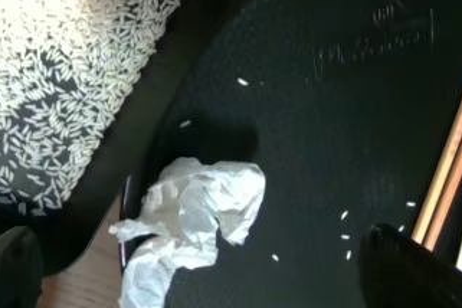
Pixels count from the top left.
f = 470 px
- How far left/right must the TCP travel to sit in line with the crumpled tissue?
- Maybe 0.4 centimeters left.
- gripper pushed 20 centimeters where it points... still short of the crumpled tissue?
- No.
